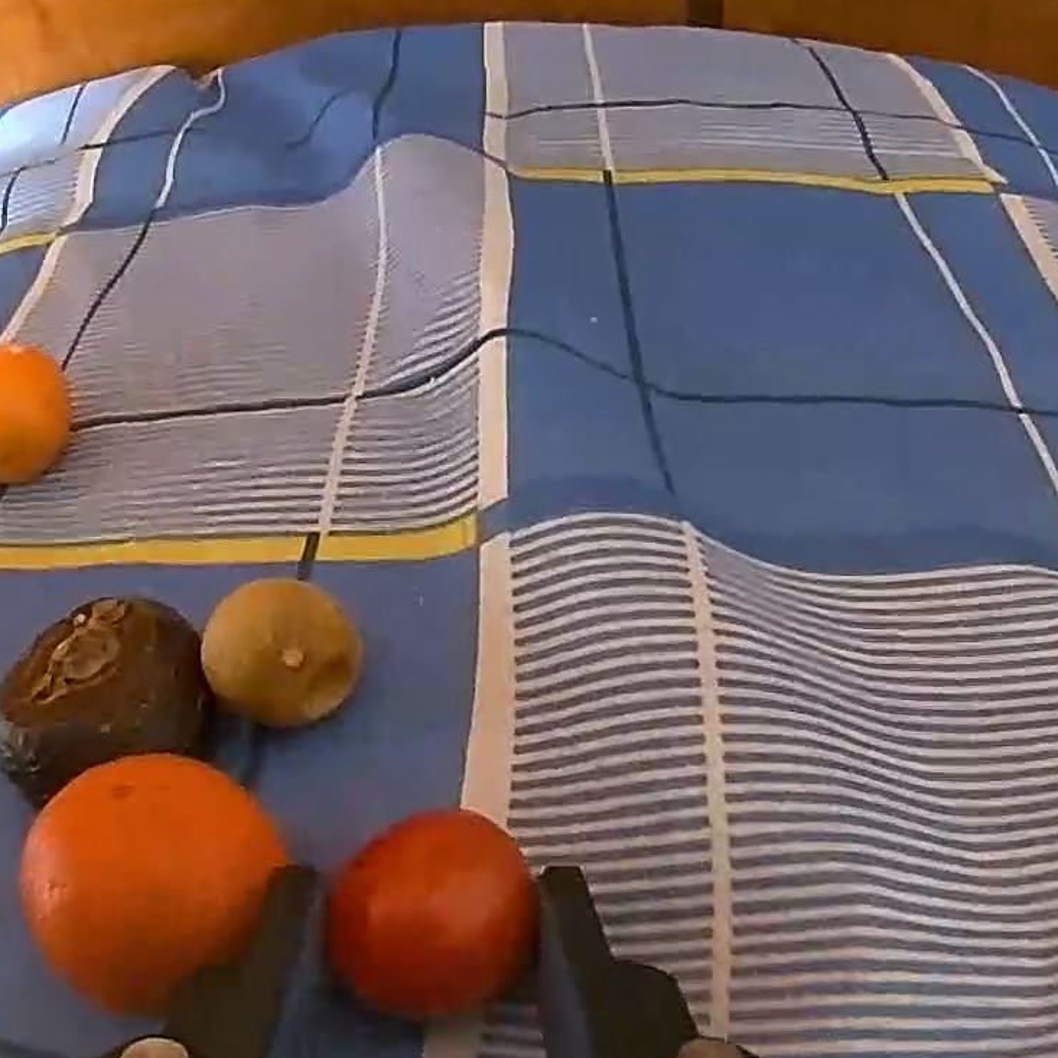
Could you work out the distance between the dark wrinkled brown fruit at [114, 680] and the tan round fruit at [274, 647]? 2.8 cm
Say the depth of the dark wrinkled brown fruit at [114, 680]. 14.2 cm
From this photo, how wide is the tan round fruit at [274, 647]? 2.6 cm
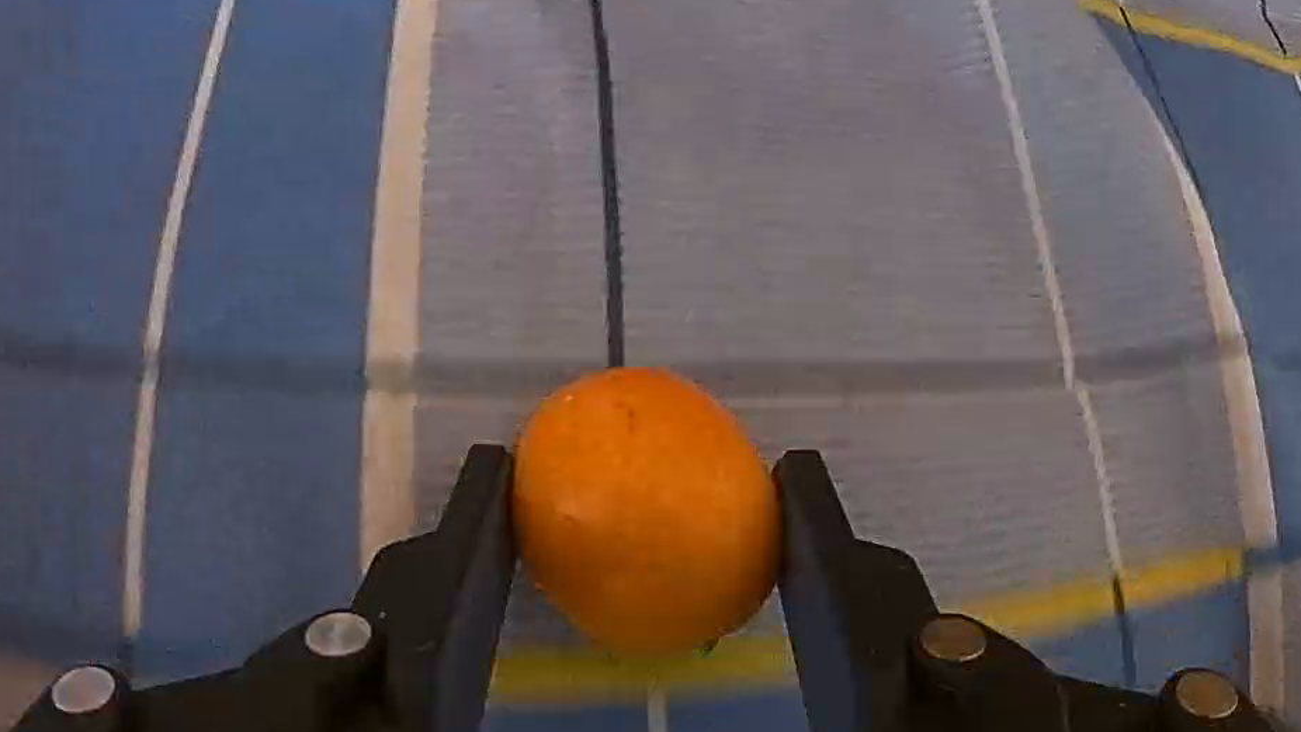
Could you work out the distance between the blue plaid bedspread at [284, 35] and the orange at [644, 492]? 11.2 cm
Say the depth of the blue plaid bedspread at [284, 35]. 15.3 cm
From this photo, how wide is the orange at [644, 492]? 3.2 cm
